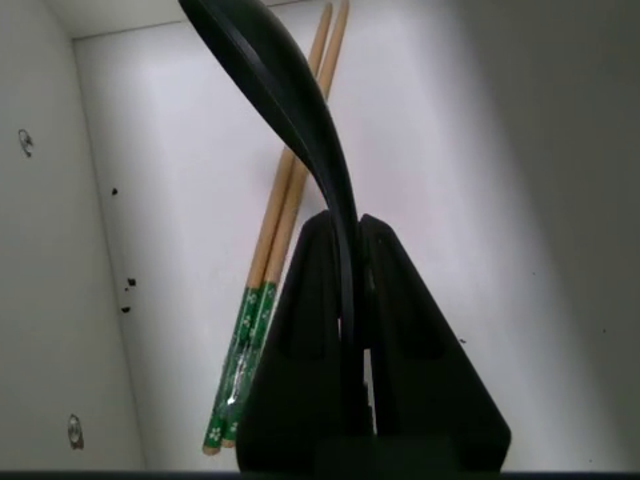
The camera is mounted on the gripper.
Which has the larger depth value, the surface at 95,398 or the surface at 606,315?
surface at 606,315
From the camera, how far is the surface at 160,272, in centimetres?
20.1
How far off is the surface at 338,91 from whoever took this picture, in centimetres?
22.5
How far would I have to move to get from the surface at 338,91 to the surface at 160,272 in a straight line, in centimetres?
12.7
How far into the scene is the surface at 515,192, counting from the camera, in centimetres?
21.3
